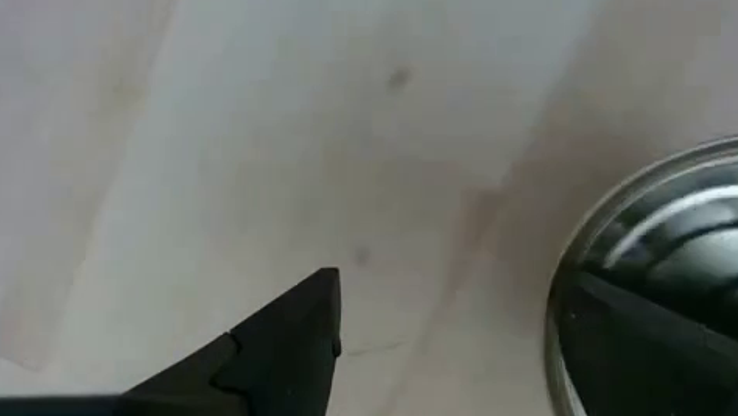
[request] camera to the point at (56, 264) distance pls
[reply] 140 mm
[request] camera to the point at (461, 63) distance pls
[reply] 126 mm
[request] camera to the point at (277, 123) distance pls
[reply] 131 mm
